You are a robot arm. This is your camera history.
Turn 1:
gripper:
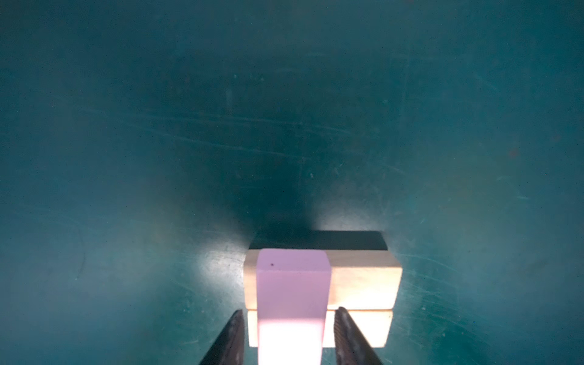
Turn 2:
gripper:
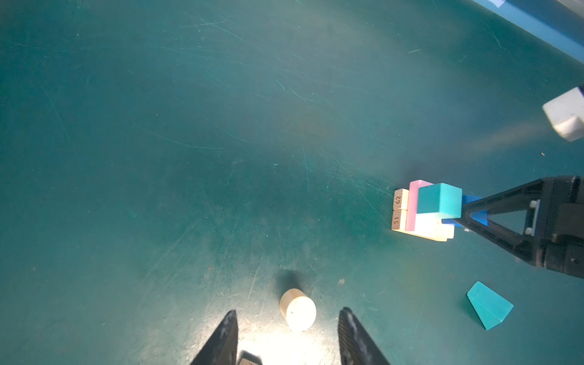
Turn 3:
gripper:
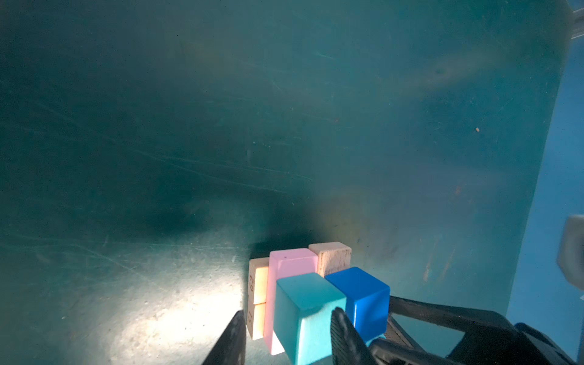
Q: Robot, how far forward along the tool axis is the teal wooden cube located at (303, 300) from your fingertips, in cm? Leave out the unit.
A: 1.3
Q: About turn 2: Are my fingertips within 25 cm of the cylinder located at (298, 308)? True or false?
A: True
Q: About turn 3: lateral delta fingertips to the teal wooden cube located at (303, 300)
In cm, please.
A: 0.9 right
